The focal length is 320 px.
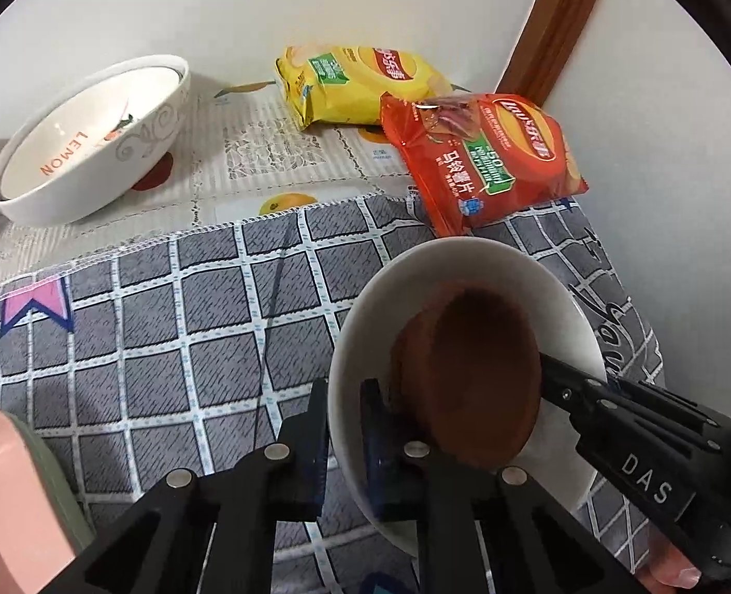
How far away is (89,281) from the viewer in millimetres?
144

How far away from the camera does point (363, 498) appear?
80 mm

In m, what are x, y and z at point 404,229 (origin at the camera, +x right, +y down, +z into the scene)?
(0.026, -0.043, 0.201)

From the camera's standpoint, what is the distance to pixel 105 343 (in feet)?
0.452

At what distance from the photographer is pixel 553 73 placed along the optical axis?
322 mm

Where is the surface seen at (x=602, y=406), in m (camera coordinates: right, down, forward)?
(0.084, 0.036, 0.084)

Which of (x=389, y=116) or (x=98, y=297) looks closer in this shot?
(x=98, y=297)

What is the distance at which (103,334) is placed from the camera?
0.140 meters

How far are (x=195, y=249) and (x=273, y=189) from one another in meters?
0.072

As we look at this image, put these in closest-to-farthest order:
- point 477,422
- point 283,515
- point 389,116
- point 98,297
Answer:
point 283,515 → point 477,422 → point 98,297 → point 389,116

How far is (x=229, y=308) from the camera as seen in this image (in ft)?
0.527

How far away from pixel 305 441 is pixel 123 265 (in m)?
0.162

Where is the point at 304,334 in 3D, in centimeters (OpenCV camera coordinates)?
(-3.2, 2.0, 16.7)

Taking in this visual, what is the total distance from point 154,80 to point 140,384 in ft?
0.859

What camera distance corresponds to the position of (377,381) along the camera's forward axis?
104mm

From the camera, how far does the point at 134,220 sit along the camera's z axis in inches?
6.82

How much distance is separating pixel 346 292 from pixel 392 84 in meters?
0.201

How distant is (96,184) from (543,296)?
256 mm

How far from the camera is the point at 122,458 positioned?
0.374 ft

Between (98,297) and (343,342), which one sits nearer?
(343,342)

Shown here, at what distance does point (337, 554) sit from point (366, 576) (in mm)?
21

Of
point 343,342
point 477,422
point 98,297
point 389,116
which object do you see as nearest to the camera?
point 343,342
